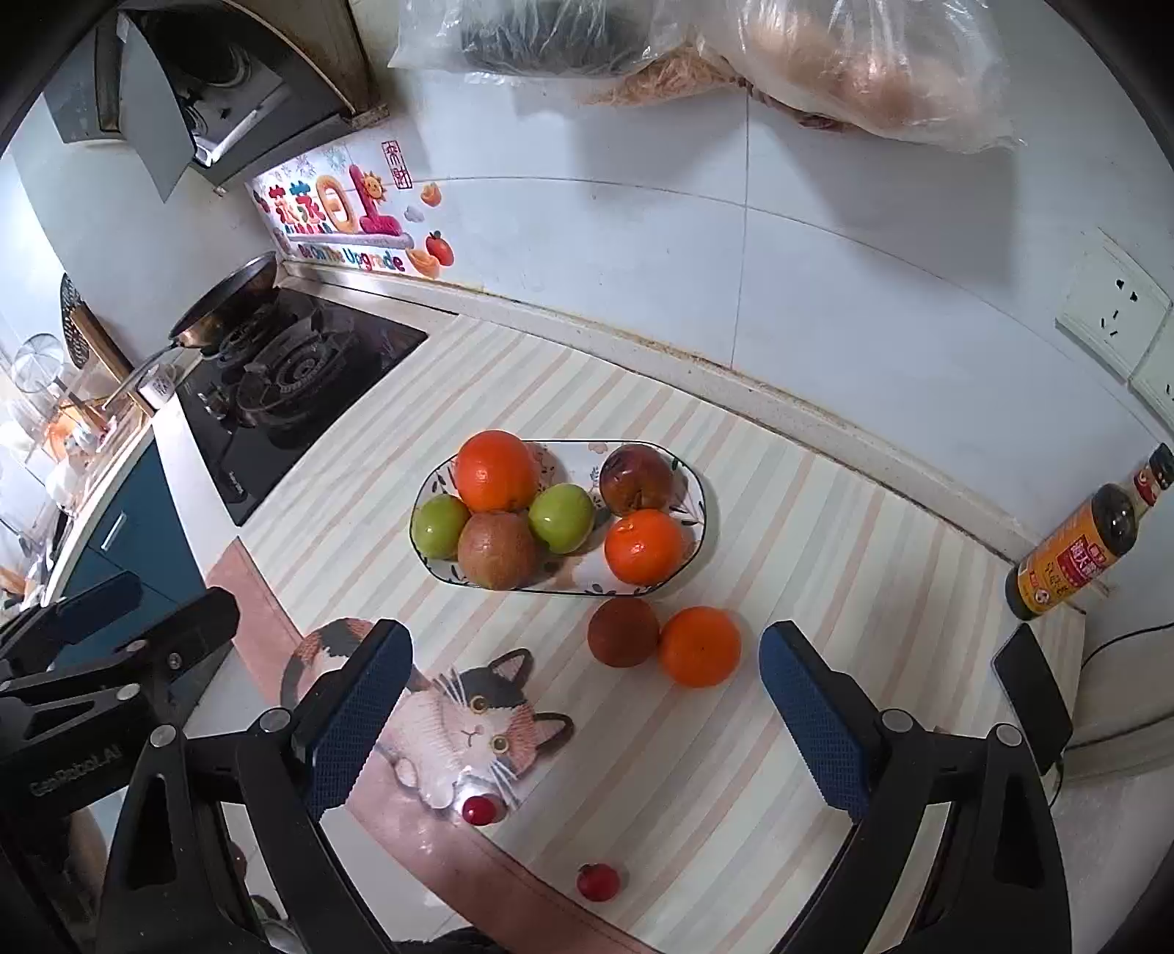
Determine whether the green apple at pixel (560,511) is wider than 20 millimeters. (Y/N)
Y
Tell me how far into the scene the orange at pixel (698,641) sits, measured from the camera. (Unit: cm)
Close to 31.0 centimeters.
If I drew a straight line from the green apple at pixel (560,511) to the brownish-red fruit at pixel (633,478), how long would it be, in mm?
Estimated: 66 millimeters.
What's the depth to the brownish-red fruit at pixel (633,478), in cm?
The depth is 37.1 centimeters.
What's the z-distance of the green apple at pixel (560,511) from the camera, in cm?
About 37.2 centimeters.
